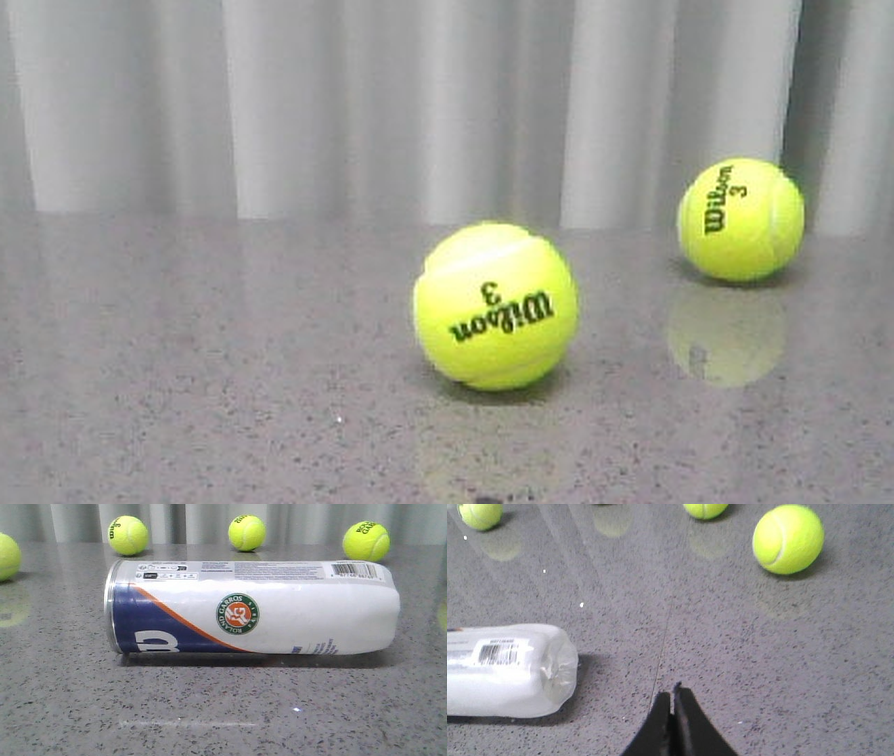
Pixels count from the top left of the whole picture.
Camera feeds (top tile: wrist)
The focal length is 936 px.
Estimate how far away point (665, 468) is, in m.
0.337
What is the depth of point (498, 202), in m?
0.679
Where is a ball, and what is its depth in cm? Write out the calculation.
Pixel: (496, 307)
Edge pixels: (495, 223), (495, 390)
Size in the image = 390 − 223 = 167 px
Real size ≈ 6.8 cm
Depth = focal length × real size / size in the image = 936 × 6.8 / 167 = 38.1 cm
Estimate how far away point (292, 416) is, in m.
0.375
